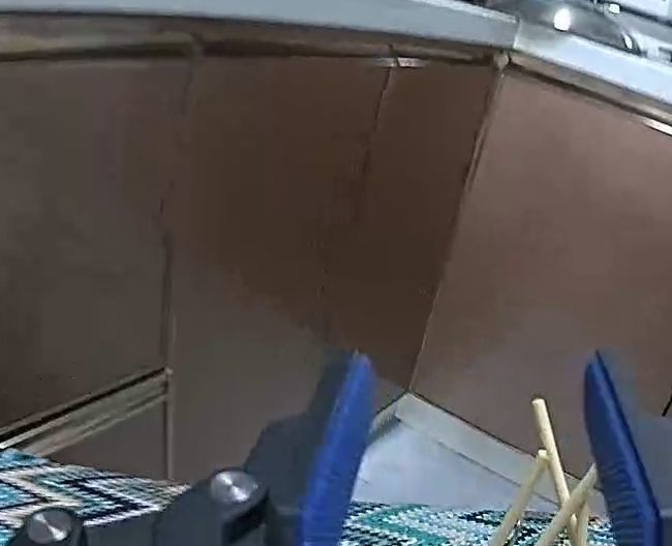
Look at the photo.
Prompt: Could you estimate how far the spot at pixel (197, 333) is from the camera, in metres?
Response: Approx. 0.644 m

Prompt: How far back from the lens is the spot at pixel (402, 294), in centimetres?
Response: Approx. 100.6 cm

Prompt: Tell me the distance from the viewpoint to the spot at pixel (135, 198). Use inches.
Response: Approx. 19.8 in

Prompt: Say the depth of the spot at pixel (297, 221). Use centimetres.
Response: Approx. 69.8 cm

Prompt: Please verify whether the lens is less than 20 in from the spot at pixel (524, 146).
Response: No

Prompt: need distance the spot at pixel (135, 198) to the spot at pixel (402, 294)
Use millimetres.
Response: Approx. 578 mm

